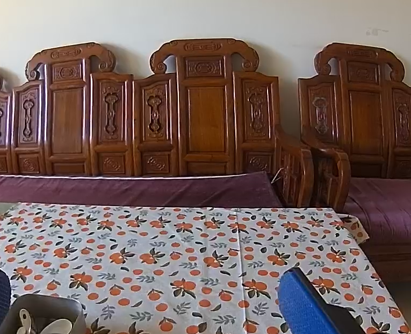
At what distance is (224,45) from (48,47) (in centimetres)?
94.2

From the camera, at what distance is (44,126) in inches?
62.87

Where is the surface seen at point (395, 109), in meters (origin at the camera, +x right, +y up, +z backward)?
(0.998, 0.300, -1.501)

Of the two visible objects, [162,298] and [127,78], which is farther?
[127,78]

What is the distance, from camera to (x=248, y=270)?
0.66 metres

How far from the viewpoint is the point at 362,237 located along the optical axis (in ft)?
3.15

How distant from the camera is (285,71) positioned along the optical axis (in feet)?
5.16

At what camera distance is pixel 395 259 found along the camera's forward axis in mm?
996

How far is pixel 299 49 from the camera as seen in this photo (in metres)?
1.54

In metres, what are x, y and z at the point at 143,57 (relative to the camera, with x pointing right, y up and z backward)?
(-0.298, 0.552, -1.583)

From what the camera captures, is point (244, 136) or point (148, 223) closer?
point (148, 223)

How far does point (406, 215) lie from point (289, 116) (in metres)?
0.78

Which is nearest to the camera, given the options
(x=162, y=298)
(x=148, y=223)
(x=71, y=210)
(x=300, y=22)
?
(x=162, y=298)

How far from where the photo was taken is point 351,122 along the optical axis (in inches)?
59.95

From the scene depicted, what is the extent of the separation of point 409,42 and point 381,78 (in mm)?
318

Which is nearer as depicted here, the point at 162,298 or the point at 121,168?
the point at 162,298

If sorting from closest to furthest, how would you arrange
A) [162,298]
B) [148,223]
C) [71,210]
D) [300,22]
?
[162,298] → [148,223] → [71,210] → [300,22]

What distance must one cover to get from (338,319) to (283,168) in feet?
4.36

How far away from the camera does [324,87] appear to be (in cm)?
152.8

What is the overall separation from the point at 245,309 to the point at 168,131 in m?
1.14

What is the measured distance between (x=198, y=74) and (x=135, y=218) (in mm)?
904

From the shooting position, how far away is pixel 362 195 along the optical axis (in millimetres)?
1252

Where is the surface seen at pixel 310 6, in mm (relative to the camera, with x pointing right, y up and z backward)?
(561, 796, -1479)
